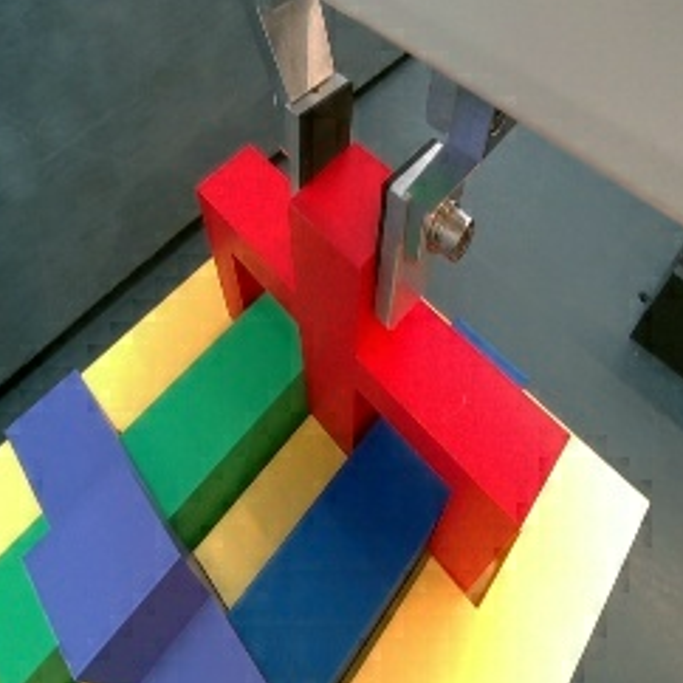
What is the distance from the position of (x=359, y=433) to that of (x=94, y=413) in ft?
0.348

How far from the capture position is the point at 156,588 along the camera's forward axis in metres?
0.111

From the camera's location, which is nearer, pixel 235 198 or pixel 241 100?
pixel 235 198

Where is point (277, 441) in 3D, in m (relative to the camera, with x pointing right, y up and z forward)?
(-0.030, -0.035, 0.206)

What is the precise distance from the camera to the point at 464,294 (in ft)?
1.027

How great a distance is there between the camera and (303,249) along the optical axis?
0.458ft

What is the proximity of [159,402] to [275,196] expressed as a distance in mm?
81

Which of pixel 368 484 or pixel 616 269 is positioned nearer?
pixel 368 484

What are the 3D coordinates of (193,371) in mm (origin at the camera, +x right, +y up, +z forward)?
(-64, -10, 190)

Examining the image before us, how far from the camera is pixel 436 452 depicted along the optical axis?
0.138m

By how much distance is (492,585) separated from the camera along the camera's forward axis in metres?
0.179

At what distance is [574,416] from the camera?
0.890ft

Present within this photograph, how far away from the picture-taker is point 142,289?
1.040ft

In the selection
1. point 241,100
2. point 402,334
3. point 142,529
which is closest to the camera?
point 142,529

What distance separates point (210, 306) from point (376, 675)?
0.158m

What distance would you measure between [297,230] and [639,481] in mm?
233

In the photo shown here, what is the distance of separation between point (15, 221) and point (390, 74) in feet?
1.088

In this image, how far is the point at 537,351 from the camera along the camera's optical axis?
292mm

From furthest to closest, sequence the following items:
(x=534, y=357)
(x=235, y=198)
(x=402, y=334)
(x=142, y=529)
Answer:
(x=534, y=357) > (x=235, y=198) > (x=402, y=334) > (x=142, y=529)

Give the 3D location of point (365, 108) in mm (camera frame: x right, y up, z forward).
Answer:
(22, 161, 410)

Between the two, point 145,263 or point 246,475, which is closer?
point 246,475

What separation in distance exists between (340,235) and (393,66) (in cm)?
36.7

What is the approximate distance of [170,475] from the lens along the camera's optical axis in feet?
0.558
